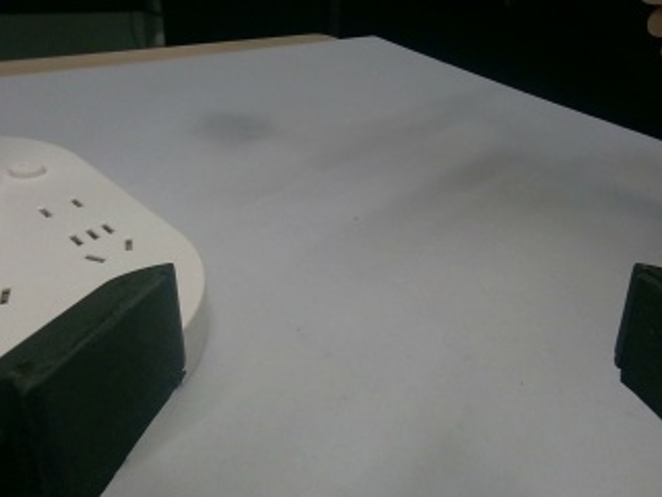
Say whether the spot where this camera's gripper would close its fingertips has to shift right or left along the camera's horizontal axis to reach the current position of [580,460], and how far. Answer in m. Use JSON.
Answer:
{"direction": "right", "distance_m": 0.082}

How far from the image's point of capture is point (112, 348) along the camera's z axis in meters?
0.066

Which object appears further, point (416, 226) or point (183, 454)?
point (416, 226)

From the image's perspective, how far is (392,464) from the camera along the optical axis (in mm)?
160

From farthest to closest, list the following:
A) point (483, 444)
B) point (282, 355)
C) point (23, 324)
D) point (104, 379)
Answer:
point (282, 355), point (483, 444), point (23, 324), point (104, 379)

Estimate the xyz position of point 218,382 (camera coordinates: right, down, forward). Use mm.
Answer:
(-44, 52, 178)

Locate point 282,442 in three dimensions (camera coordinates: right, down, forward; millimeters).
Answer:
(-17, 69, 162)

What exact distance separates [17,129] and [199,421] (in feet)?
0.841

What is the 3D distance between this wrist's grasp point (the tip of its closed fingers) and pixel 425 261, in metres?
0.148

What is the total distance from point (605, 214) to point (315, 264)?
0.790 feet

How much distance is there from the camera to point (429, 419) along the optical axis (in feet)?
0.579

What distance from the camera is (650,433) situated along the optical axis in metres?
0.183

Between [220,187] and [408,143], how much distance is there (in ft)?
0.559

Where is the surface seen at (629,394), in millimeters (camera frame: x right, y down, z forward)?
(138, 68, 198)

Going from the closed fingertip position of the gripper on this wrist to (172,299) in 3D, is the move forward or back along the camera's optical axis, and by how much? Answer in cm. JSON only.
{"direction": "back", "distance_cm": 3.3}

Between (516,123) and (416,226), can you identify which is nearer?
(416,226)

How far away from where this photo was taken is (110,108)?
349 mm

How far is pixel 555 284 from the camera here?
0.256 metres

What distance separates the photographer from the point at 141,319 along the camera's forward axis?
0.071 meters

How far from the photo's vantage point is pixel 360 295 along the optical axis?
227 millimetres

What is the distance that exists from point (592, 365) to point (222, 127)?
0.969 ft

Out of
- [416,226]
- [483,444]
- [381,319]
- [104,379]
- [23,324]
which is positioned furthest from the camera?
[416,226]

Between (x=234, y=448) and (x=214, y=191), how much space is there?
6.56 inches

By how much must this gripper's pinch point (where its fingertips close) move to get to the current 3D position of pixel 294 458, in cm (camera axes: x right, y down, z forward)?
(-2.9, 6.6, 4.5)

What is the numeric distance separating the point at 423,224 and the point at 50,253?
199 mm

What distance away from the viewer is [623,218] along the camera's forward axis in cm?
33.2
